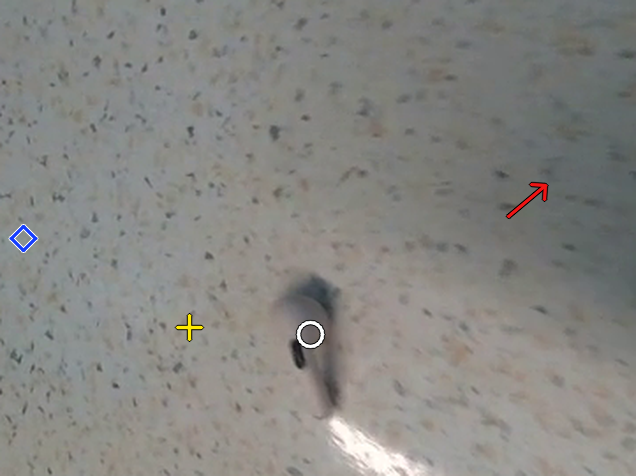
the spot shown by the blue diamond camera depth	0.24 m
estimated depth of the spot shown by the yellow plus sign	0.21 m
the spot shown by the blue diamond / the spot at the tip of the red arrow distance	0.17 m
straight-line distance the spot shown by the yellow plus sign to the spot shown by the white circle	0.05 m
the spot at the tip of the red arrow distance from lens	0.16 m
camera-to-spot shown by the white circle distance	0.18 m
